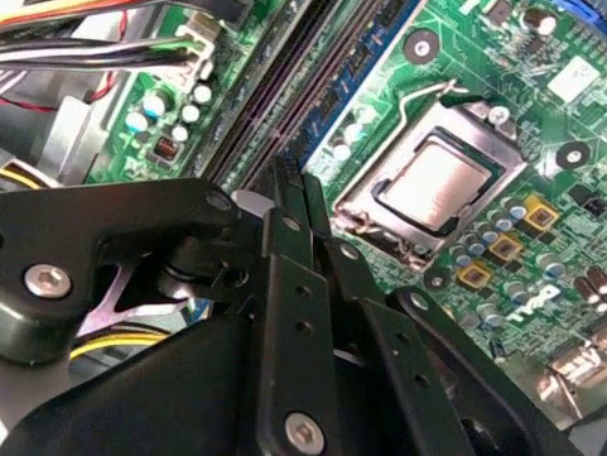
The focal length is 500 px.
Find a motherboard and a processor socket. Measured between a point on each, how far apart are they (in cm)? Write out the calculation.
Motherboard: pixel (449, 71), depth ~ 17.4 cm
Processor socket: pixel (444, 166), depth ~ 18.8 cm
Difference across the image ~ 3.2 cm
Depth difference = 18.8 - 17.4 = 1.4 cm
Distance = sqrt(difference across the image**2 + depth difference**2) = sqrt(3.2**2 + 1.4**2) = 3.5 cm
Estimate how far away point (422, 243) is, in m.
0.210
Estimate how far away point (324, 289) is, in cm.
10.0
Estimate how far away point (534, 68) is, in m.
0.172
